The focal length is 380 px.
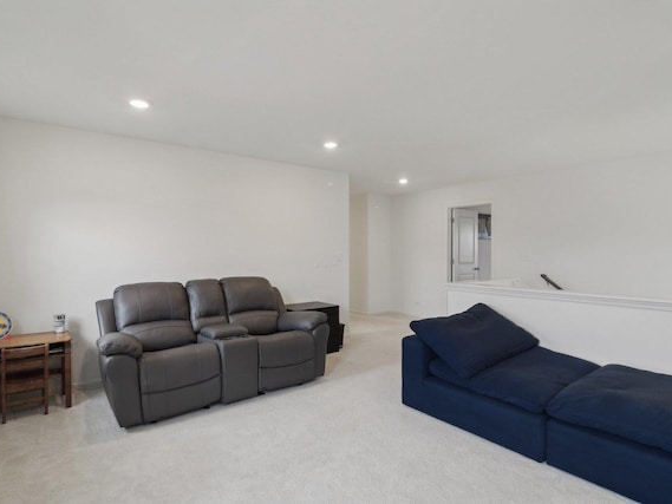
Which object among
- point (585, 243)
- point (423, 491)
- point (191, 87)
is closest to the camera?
point (423, 491)

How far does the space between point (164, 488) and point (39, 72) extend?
2695mm

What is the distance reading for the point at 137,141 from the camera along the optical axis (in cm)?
387

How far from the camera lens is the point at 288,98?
2.89 metres

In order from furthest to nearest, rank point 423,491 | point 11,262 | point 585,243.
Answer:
point 585,243, point 11,262, point 423,491

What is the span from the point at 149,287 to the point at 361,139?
2571mm

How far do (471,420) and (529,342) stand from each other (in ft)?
3.25

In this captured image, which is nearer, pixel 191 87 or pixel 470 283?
pixel 191 87

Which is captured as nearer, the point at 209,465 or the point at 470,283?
the point at 209,465

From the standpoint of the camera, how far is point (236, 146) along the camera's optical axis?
4227mm

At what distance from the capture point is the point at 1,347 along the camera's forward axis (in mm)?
2805

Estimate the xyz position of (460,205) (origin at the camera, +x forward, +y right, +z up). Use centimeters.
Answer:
(670, 215, 80)

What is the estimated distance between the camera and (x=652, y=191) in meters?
4.62

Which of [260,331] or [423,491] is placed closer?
[423,491]

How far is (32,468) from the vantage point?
221cm

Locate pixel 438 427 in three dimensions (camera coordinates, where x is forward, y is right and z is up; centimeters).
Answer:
(280, 75, -128)

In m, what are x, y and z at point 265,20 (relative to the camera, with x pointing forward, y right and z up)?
(1.91, -0.36, 1.17)

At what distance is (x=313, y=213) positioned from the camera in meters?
5.32

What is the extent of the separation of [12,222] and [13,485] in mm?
2227

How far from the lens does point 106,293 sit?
145 inches

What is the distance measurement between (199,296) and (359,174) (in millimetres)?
3069

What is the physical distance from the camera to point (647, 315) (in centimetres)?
276

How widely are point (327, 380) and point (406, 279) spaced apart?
4172 millimetres
